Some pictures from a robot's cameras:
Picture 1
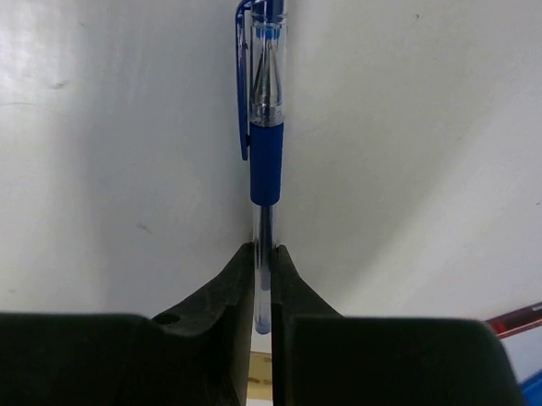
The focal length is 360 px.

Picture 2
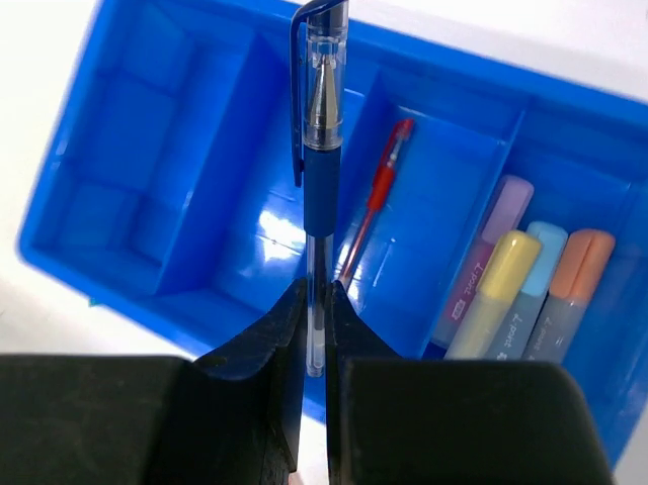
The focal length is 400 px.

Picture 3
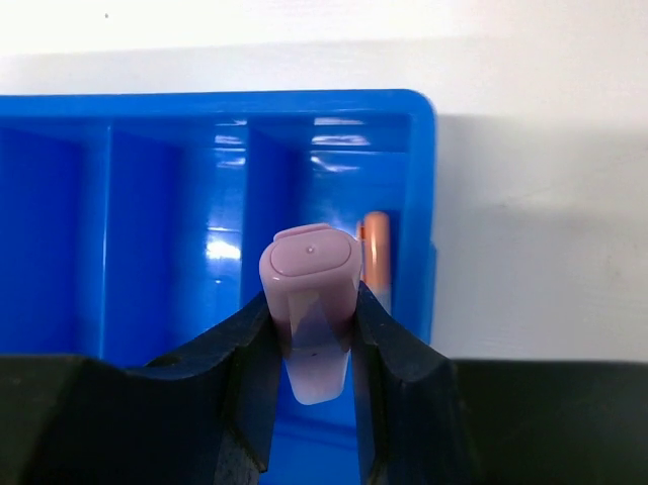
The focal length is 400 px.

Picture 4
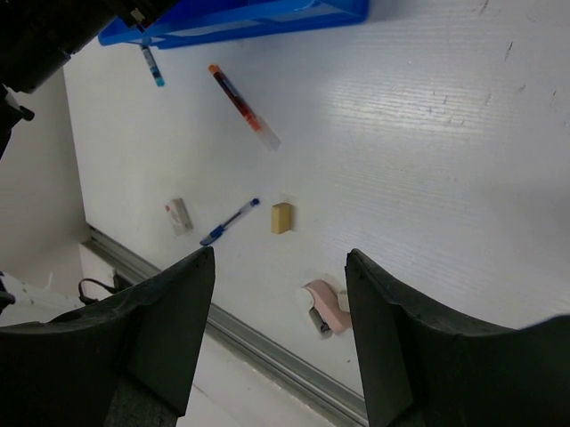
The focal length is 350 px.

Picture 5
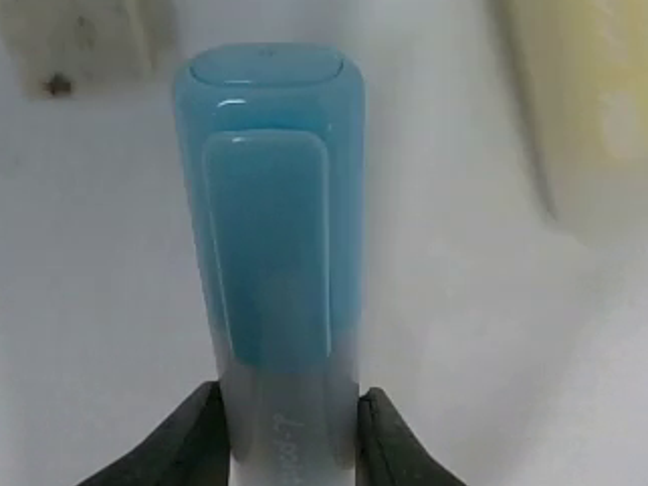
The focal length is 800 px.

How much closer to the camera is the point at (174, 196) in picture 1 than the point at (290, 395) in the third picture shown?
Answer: 0.119 m
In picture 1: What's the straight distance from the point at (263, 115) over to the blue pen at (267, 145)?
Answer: around 0.010 m
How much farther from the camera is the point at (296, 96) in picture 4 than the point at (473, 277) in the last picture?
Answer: 0.207 m
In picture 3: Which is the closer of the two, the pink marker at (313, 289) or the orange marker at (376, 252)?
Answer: the pink marker
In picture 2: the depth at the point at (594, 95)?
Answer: around 0.179 m
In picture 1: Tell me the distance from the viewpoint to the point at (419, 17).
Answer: around 0.102 m
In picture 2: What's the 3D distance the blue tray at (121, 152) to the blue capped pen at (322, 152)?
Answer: around 0.236 m
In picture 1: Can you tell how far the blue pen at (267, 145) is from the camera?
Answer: around 0.115 m
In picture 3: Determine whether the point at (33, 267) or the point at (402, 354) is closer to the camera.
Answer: the point at (402, 354)
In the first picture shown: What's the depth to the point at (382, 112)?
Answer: around 0.120 m
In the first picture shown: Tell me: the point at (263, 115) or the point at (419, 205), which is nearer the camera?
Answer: the point at (263, 115)
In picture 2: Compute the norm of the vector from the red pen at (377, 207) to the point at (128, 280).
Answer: around 0.171 m
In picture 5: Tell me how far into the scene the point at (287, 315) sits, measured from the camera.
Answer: around 0.111 m
